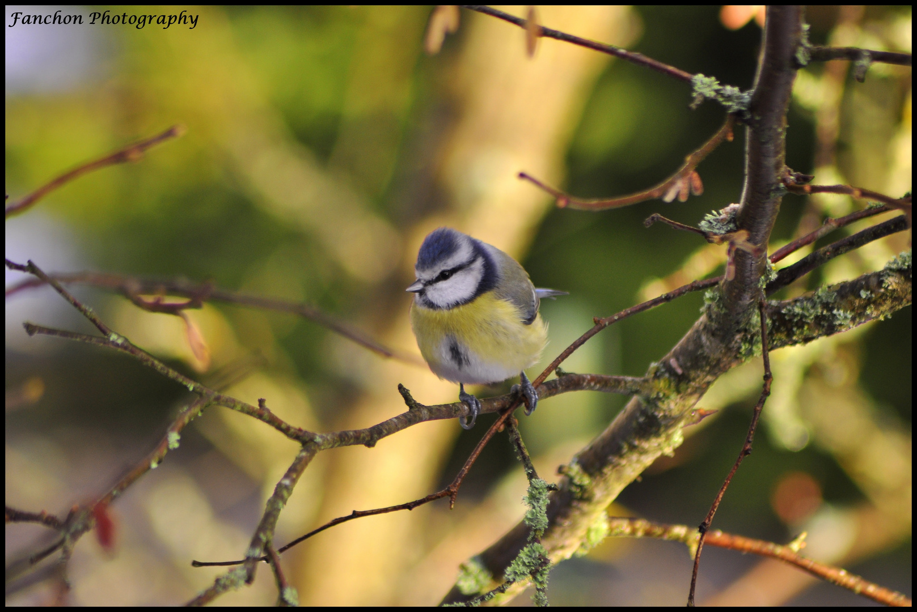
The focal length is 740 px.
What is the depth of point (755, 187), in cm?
18.0
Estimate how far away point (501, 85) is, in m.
0.461
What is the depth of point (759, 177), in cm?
17.8
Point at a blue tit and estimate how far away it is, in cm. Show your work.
Position in the image: (475, 315)
Edges: (440, 227), (526, 412)
Apparent size = √((526 - 440)² + (412 - 227)²) = 204 px
Actual size ≈ 9.0 cm
Depth = focal length × actual size / apparent size = 740 × 9.0 / 204 = 32.6 cm
